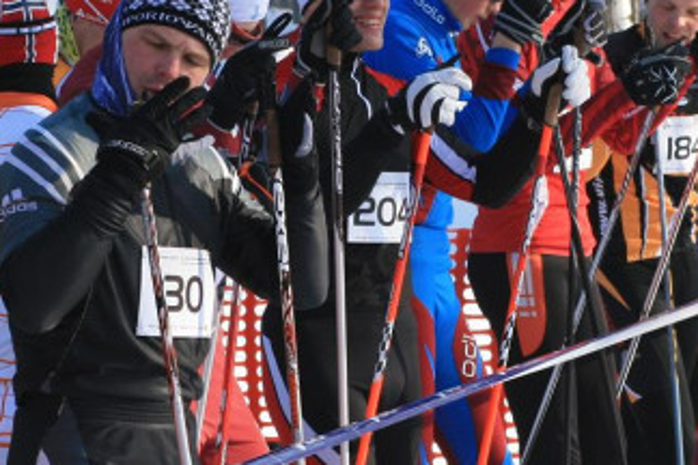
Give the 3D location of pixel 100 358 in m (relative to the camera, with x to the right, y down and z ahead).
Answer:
(-0.39, 0.20, 6.46)

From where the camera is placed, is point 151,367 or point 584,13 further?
point 584,13

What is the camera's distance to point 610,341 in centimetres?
861

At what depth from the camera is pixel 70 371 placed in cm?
644

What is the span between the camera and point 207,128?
687 centimetres

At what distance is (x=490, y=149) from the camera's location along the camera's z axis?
910 cm

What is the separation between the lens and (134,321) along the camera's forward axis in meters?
6.49

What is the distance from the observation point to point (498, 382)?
8.18 m

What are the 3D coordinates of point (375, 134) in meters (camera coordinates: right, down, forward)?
(0.06, -0.21, 8.75)

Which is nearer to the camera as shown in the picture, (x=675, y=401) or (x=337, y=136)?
(x=337, y=136)

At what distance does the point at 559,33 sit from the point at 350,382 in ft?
3.06

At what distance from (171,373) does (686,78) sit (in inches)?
144

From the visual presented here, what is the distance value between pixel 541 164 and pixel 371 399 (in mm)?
930

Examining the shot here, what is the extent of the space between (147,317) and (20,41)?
6.18ft

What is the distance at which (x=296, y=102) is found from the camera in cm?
723

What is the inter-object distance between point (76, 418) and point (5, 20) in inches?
81.6

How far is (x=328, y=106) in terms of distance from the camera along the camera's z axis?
8105 millimetres

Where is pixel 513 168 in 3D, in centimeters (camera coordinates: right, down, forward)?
(36, -14, 903)

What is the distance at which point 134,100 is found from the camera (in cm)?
666

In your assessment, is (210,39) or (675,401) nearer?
(210,39)

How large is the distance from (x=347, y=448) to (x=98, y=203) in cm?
210

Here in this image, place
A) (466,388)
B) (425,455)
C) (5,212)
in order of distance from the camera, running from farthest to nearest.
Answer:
(425,455) → (466,388) → (5,212)

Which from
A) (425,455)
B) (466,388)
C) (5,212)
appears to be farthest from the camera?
(425,455)
